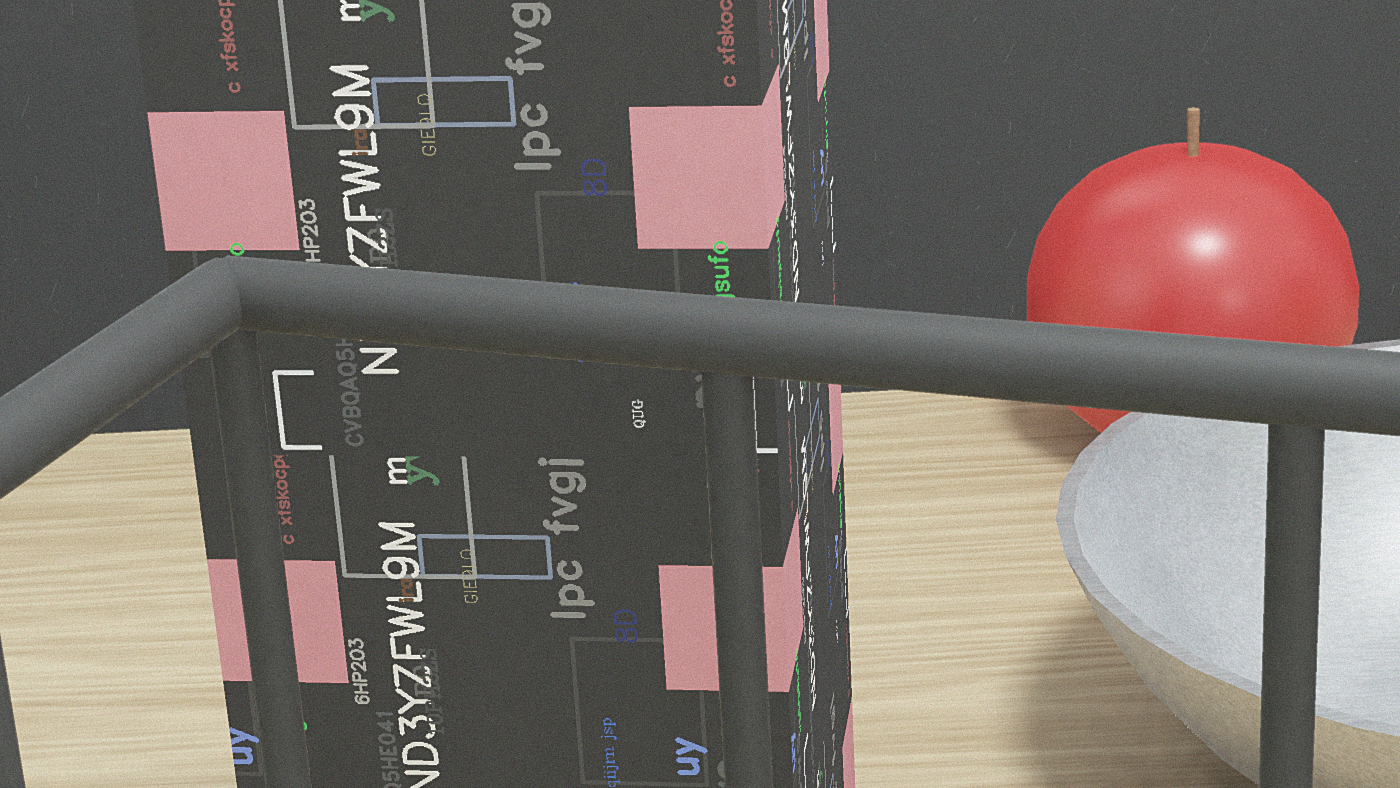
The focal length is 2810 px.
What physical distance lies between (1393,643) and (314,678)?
25.4 centimetres

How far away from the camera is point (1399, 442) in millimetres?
544

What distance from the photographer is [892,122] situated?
92.9 centimetres

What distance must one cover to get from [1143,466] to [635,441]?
0.699 feet

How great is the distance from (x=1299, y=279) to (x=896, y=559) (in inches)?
4.04

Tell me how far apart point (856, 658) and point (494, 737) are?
206 mm

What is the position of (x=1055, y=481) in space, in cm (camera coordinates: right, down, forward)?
(7.7, 1.9, 61.1)

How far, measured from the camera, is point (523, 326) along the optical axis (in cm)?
25.2

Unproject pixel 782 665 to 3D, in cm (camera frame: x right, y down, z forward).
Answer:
(1.0, 3.2, 33.3)

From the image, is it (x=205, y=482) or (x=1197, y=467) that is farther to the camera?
(x=1197, y=467)

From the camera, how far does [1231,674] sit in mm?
427

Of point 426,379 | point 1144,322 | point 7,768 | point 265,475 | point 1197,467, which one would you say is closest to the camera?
point 7,768

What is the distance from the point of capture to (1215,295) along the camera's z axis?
1.906 ft

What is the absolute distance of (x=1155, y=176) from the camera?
59.7cm

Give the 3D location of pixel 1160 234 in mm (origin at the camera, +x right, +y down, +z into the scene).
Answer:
(96, -33, 586)

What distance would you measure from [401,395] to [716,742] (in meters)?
0.057

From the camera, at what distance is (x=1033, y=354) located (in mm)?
236

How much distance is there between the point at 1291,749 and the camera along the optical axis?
0.794ft

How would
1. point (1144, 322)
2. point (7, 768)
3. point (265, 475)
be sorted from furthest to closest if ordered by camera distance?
point (1144, 322) → point (265, 475) → point (7, 768)

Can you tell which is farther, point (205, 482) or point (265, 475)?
point (205, 482)

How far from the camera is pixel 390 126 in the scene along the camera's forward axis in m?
0.313

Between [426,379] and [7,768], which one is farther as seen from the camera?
[426,379]

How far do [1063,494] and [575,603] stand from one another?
176mm
